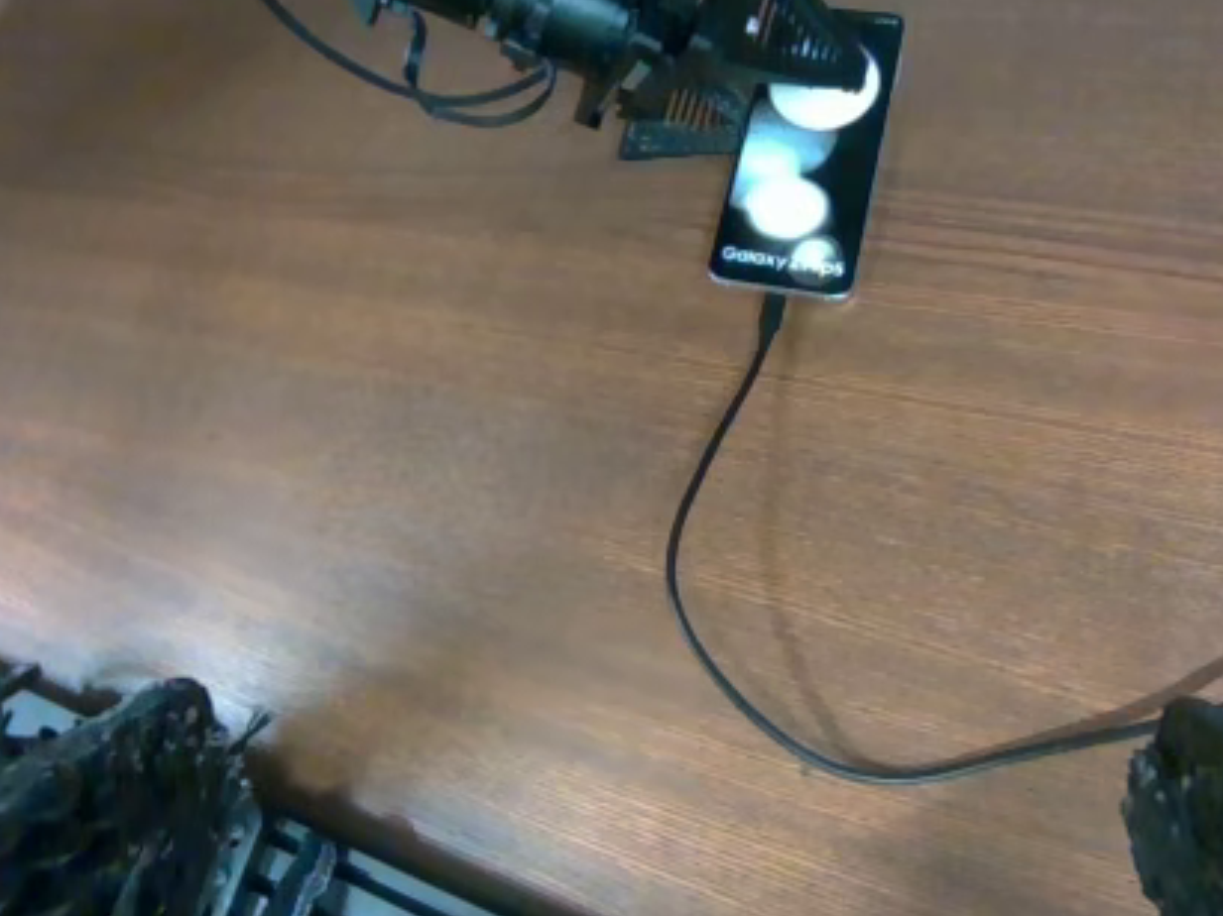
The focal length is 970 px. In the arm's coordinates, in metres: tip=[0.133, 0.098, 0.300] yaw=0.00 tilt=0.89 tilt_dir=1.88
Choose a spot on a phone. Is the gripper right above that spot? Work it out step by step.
Phone: at (790, 242)
Where the gripper would land: (987, 783)
Offset right in the picture ≈ -0.066 m
Offset up in the picture ≈ 0.248 m
Picture right, in the arm's axes = (cos(yaw), sin(yaw)) = (cos(0.00), sin(0.00)) = (1.000, 0.000)
Picture up, in the arm's axes = (-sin(yaw), cos(yaw)) = (0.000, 1.000)
Move = offset right · picture right + offset up · picture up = -0.066 · (1.000, 0.000) + 0.248 · (0.000, 1.000) = (-0.066, 0.248) m
New position = tip + move = (0.133, 0.098) + (-0.066, 0.248) = (0.067, 0.346) m
Distance to move = √((-0.066)² + 0.248²) = 0.257 m
Lined up (within 0.02 m)? 0.257 ≥ 0.02, so no
